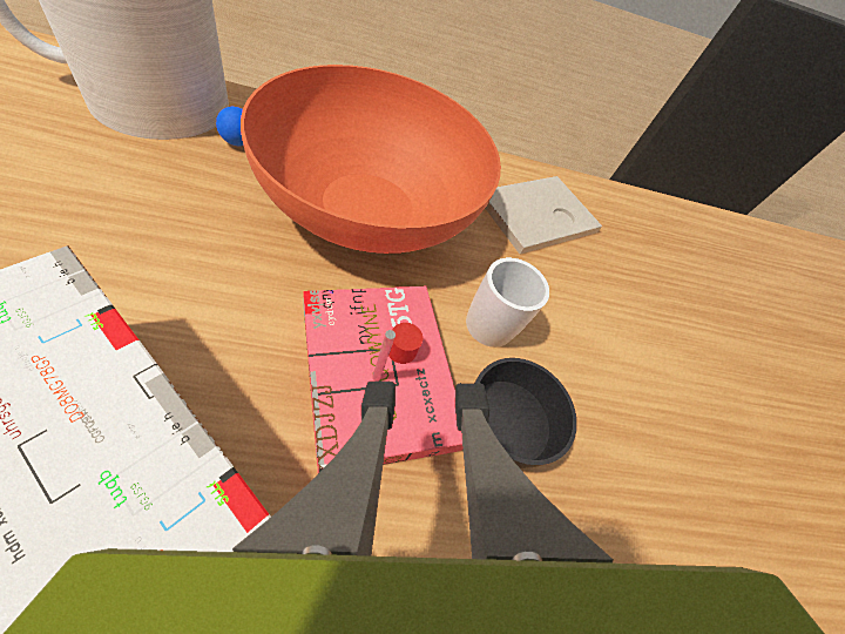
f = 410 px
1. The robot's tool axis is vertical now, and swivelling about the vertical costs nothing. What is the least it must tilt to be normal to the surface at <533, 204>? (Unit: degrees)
~0°.
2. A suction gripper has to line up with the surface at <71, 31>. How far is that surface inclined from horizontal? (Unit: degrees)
~90°.
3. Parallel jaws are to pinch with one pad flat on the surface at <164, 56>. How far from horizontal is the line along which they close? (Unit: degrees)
~0°.
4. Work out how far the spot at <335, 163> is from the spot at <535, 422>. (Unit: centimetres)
~23.8 cm.
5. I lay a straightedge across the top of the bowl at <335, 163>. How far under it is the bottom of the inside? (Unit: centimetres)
~5.8 cm.
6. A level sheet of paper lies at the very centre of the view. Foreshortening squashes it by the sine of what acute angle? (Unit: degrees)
~54°.
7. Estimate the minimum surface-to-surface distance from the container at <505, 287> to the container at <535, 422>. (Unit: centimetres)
~1.8 cm.
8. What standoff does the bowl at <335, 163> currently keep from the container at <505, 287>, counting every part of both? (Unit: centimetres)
~2.9 cm.
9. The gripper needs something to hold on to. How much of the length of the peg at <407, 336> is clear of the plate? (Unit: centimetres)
~1.6 cm.
